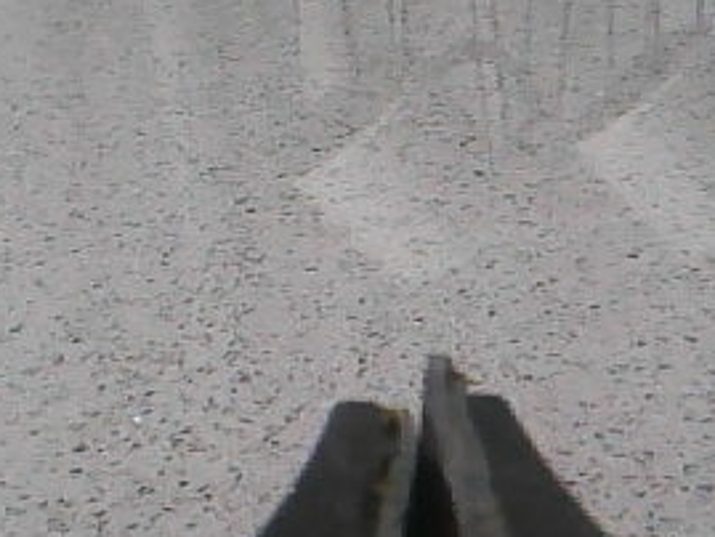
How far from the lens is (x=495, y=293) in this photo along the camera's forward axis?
0.311m

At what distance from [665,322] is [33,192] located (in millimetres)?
191

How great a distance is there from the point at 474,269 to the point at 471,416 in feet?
0.678

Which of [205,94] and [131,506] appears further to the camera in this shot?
[205,94]

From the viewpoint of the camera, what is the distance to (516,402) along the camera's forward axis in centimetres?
27.3

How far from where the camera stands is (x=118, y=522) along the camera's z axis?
0.815 feet

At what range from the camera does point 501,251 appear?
1.084ft

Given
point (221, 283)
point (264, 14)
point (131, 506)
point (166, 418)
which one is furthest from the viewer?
point (264, 14)

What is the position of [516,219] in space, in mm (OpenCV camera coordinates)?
(42, -13, 344)

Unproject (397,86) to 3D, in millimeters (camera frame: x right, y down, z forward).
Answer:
(14, -62, 439)

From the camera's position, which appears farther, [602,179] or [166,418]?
[602,179]

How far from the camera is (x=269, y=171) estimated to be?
384 mm

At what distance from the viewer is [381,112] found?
0.421m

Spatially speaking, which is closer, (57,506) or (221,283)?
(57,506)

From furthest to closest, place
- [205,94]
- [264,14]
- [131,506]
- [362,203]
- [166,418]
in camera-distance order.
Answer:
[264,14] > [205,94] > [362,203] > [166,418] > [131,506]

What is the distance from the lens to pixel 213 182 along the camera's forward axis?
38.2 cm

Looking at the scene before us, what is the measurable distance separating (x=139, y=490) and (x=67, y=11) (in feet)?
1.103

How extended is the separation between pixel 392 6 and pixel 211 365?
0.868 feet

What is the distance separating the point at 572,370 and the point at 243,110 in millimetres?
187

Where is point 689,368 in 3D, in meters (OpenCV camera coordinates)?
(0.071, 0.021, 0.277)

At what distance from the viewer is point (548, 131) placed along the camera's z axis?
39.5cm

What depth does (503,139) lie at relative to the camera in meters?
0.393

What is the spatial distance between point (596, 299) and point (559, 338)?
0.067 ft
